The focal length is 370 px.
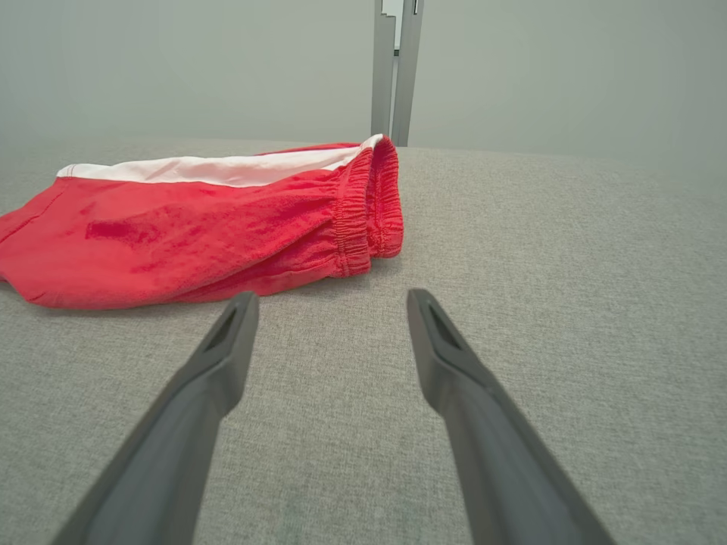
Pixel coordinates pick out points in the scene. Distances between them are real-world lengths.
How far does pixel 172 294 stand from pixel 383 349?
0.430 feet

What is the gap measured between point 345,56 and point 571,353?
643 millimetres

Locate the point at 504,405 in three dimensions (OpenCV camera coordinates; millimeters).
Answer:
(27, 25, 74)

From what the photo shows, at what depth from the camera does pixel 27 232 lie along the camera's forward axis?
0.879 feet

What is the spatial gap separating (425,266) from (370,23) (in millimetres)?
560

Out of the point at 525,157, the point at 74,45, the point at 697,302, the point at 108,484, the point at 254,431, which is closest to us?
the point at 108,484

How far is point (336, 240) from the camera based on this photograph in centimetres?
22.4

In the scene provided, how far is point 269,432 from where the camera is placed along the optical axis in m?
0.181

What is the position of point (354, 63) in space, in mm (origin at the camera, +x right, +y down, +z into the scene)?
(-17, -381, 677)

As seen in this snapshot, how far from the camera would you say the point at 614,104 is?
69.0cm

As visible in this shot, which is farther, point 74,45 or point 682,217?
point 74,45

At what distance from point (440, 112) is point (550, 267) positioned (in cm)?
53.9

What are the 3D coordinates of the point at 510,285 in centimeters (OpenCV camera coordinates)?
(9.6, 0.9, 25.9)

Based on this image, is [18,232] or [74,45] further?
[74,45]

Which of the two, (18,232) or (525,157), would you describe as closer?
(18,232)

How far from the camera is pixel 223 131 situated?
2.531 ft

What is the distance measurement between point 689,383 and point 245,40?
770mm

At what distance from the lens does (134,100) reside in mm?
743

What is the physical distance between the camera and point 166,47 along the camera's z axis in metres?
0.675

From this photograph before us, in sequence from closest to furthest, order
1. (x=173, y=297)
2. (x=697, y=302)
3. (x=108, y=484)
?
1. (x=108, y=484)
2. (x=173, y=297)
3. (x=697, y=302)

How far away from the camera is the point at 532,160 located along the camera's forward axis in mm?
433

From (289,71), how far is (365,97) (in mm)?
152

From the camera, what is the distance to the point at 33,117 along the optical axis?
2.554 feet
